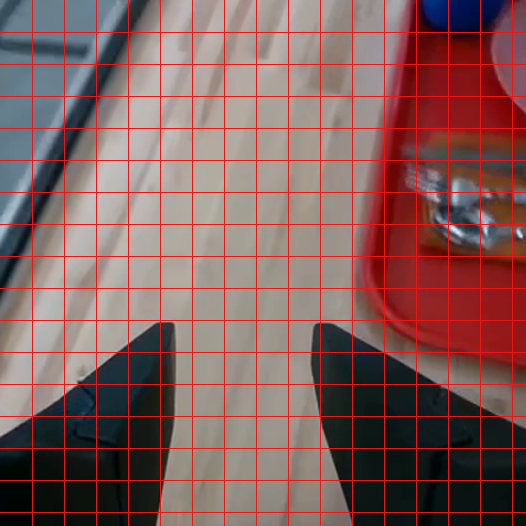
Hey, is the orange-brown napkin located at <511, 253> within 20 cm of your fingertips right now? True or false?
false
